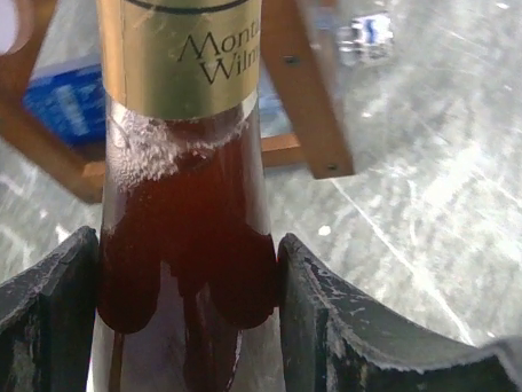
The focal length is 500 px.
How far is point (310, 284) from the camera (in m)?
0.10
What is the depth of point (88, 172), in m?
0.40
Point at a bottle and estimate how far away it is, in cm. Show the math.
Pixel: (186, 368)
Edge pixels: (106, 179), (263, 177)
Span in the image = sqrt((263 - 106)^2 + (179 - 177)^2) = 157 px
True span ≈ 3.6 cm
Distance = focal length * true span / span in the image = 500 * 3.6 / 157 = 11.5 cm
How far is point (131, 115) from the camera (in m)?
0.10
